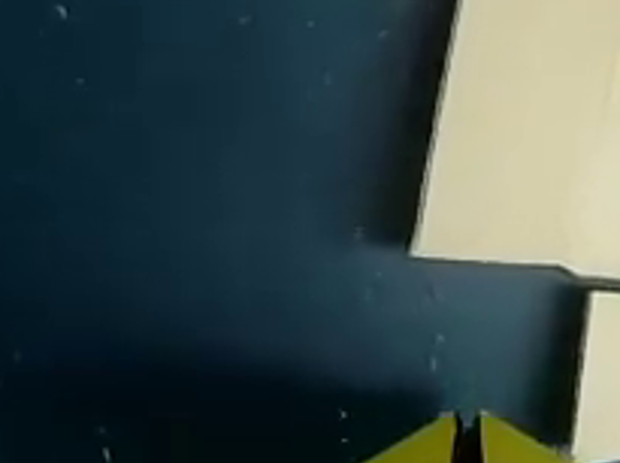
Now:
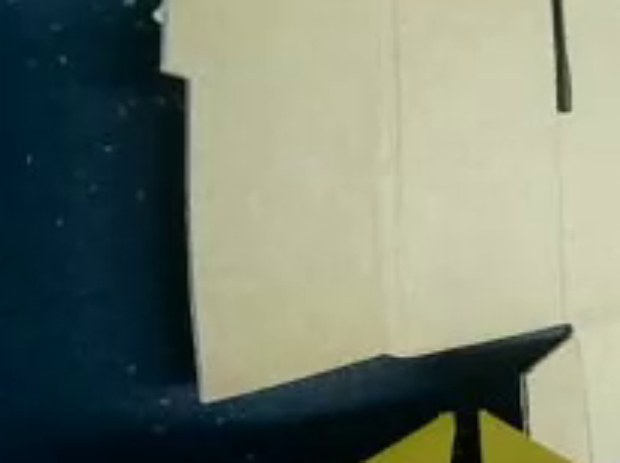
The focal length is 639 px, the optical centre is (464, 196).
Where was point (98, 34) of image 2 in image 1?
out of view
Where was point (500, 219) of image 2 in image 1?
out of view
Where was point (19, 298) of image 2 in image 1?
[270, 137]
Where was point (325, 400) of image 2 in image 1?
[508, 293]
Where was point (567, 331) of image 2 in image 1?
out of view
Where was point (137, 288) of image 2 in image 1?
[378, 154]
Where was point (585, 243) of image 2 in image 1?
out of view
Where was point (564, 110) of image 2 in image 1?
out of view
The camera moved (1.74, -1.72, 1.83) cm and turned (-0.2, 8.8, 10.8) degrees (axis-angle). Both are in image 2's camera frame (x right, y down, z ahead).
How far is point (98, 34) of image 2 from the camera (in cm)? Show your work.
Match in image 1: out of view, so can't triangulate
Depth by eye ≈ 8.4 cm
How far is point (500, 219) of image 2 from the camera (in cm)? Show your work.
Match in image 1: out of view, so can't triangulate
Depth by eye ≈ 12.8 cm
